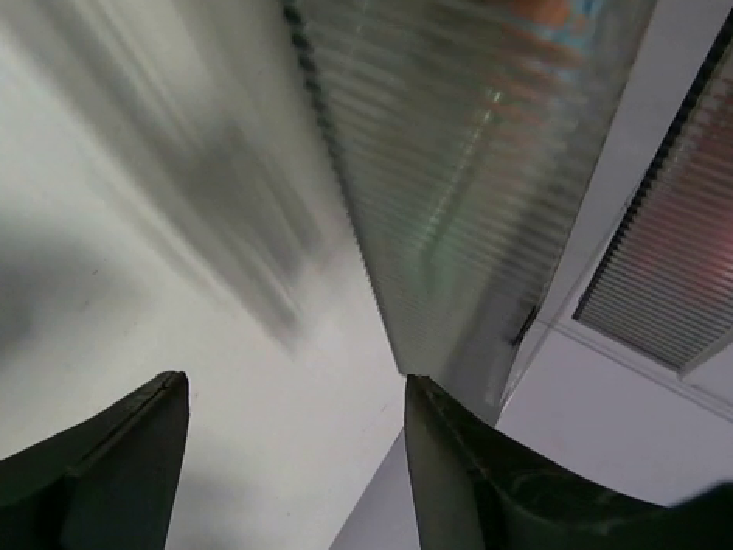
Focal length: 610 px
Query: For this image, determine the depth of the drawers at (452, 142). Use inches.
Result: 3.8 inches
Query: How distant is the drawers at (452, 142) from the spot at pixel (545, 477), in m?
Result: 0.051 metres
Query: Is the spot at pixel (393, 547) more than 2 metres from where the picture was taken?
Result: no
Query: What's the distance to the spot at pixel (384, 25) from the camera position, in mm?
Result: 83 millimetres
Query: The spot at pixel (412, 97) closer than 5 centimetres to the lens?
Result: no
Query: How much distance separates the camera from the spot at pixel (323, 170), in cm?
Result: 25.3 centimetres
